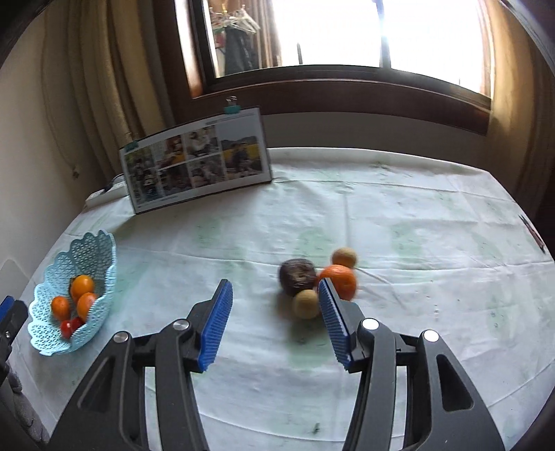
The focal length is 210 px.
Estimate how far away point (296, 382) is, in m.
0.142
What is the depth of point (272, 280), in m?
0.227
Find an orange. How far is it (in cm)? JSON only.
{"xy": [342, 276], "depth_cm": 18.1}
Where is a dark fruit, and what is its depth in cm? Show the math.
Position in the image: (297, 273)
Edges: (279, 282), (315, 267)
Apparent span = sqrt((315 - 279)^2 + (282 - 267)^2) = 39 px
True span: about 3.8 cm
Depth = focal length * true span / apparent span = 210 * 3.8 / 39 = 20.5 cm
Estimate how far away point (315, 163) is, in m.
0.422
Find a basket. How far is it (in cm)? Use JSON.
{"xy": [99, 252], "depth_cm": 25.5}
